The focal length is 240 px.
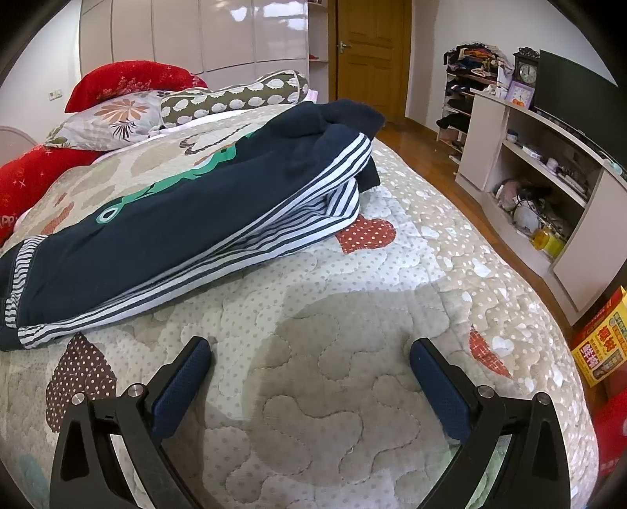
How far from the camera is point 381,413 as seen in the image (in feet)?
0.26

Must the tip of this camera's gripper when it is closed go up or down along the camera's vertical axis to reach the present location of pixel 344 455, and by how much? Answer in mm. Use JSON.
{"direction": "down", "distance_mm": 32}

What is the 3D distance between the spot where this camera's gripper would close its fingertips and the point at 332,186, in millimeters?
87

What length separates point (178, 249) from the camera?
11.8 centimetres

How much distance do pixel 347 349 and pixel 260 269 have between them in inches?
2.59

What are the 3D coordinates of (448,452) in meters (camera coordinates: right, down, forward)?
(0.054, 0.071, 0.061)

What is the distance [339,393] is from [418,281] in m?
0.08

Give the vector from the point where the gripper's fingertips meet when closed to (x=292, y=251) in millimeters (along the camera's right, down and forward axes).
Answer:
(-11, -47, 11)

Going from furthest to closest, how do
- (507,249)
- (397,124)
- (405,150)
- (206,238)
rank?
(397,124) → (405,150) → (507,249) → (206,238)

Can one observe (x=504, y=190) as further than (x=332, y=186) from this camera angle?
Yes

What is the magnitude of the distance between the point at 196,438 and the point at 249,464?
0.02 m

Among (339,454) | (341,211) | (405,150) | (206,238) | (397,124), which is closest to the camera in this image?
(339,454)

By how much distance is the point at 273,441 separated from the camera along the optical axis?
73 mm

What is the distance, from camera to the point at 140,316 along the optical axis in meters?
0.11

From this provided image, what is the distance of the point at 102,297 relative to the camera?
0.10 m

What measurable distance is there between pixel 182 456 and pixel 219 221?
11.6cm

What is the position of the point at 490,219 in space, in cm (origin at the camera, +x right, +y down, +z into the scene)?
(98.1, -27.4, 100.6)

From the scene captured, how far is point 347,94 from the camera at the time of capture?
2.09m

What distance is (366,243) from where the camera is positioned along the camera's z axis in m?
0.15

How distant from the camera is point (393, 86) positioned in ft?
6.70

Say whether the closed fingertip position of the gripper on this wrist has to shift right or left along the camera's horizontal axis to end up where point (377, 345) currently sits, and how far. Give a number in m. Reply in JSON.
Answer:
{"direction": "right", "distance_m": 0.029}

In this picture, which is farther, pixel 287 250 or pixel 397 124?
pixel 397 124

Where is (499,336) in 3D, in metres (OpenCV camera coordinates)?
(0.102, 0.036, 0.096)

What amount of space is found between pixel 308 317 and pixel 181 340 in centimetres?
6.4

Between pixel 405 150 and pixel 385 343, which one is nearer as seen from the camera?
pixel 385 343

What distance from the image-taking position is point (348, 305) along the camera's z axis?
0.378ft

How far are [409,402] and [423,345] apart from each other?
0.96 inches
